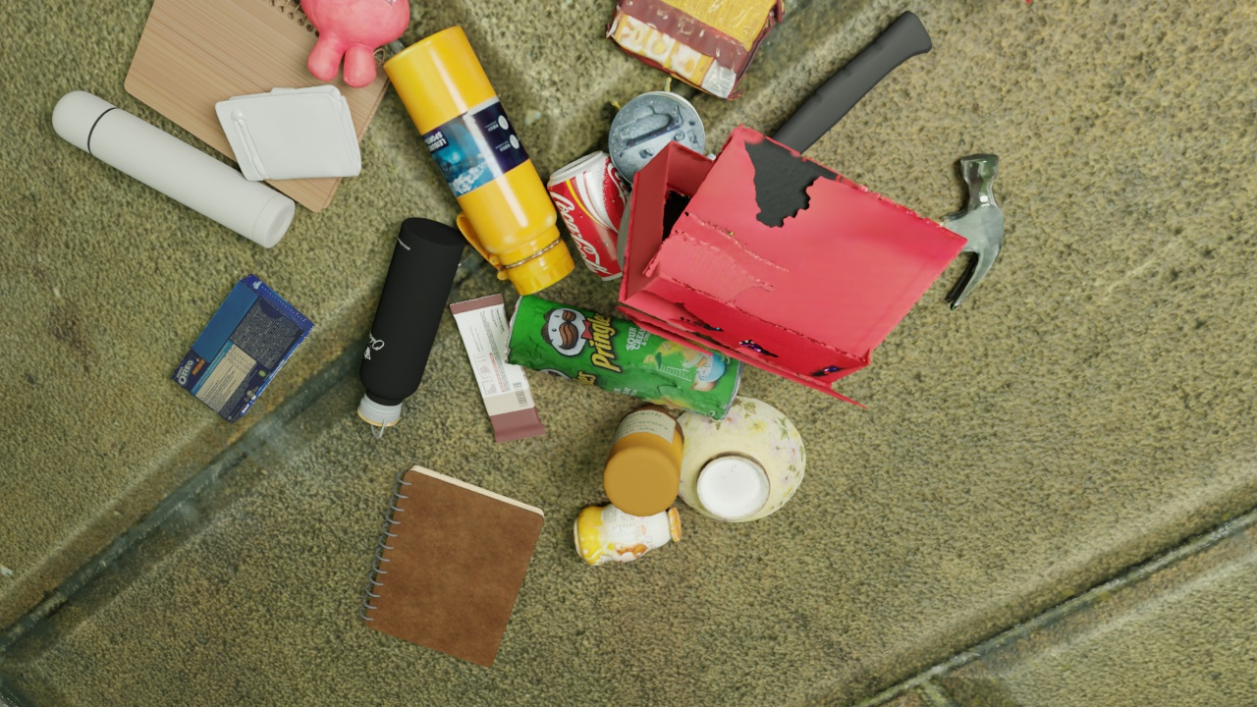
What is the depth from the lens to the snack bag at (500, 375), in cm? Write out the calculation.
Edges: (475, 299), (519, 438)
Real size across the line of sight ≈ 14.9 cm
Size in pixels = √((519 - 475)² + (438 - 299)²) = 146 px
Focal length ≈ 900 px
Depth = focal length × real size / size in pixels = 900 × 14.9 / 146 = 91.8 cm
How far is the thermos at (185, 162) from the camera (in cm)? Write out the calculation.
Edges: (56, 105), (288, 229)
Real size across the line of sight ≈ 24.9 cm
Size in pixels = √((288 - 56)² + (229 - 105)²) = 263 px
Depth = focal length × real size / size in pixels = 900 × 24.9 / 263 = 85.2 cm
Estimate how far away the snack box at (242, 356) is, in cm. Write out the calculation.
Edges: (281, 297), (199, 400)
Real size across the line of sight ≈ 13.7 cm
Size in pixels = √((281 - 199)² + (400 - 297)²) = 132 px
Depth = focal length × real size / size in pixels = 900 × 13.7 / 132 = 93.4 cm
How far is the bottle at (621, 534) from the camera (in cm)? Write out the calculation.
Edges: (574, 537), (680, 526)
Real size across the line of sight ≈ 11.2 cm
Size in pixels = √((680 - 574)² + (537 - 526)²) = 107 px
Depth = focal length × real size / size in pixels = 900 × 11.2 / 107 = 94.2 cm
